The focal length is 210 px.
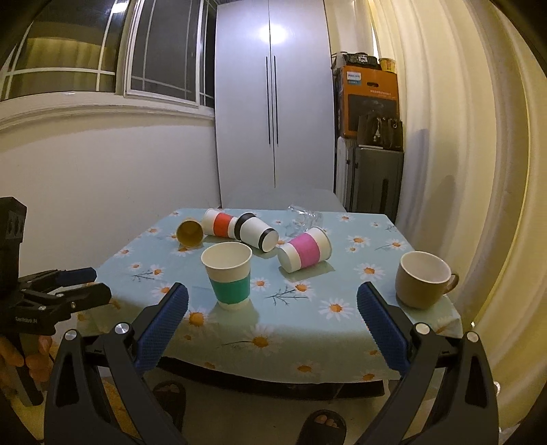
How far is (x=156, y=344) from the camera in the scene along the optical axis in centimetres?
7.0

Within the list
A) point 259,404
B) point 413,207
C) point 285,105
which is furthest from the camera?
point 285,105

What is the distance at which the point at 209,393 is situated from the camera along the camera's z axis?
0.483 metres

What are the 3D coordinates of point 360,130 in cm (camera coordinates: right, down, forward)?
(58.4, -63.3, 118.0)

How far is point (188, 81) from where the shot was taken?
121.2 cm

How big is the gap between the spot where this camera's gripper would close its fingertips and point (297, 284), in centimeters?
25.5

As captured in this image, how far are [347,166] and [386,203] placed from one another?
0.389 metres

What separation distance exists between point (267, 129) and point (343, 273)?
152.0cm

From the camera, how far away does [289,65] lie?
1.345m

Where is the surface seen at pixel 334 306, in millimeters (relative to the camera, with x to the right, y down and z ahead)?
(103, 127, 312)

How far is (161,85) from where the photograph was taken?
37.73 inches

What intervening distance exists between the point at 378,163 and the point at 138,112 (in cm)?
137.0

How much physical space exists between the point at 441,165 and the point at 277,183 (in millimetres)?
1297

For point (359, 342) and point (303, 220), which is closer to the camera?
point (359, 342)

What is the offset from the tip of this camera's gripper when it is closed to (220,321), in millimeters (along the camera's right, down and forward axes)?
(-78, 107, 163)

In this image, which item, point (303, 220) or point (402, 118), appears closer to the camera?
point (303, 220)

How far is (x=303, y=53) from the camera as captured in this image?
1281mm

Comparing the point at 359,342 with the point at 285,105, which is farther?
the point at 285,105

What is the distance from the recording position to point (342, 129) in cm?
135.6

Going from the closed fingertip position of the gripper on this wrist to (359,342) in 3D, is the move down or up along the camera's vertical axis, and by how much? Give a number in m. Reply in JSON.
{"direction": "down", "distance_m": 0.130}

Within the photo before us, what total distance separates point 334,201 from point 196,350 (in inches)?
33.34

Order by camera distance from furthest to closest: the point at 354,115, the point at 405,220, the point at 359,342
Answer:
the point at 354,115 → the point at 405,220 → the point at 359,342

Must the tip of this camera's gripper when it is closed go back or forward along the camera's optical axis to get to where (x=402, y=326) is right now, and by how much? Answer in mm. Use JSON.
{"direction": "back", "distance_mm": 62}

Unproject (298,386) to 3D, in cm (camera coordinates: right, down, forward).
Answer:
(7.8, 44.1, 45.6)

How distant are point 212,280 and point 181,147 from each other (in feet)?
4.130

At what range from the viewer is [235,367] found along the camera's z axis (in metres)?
0.319

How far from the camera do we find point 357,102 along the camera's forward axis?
116.1cm
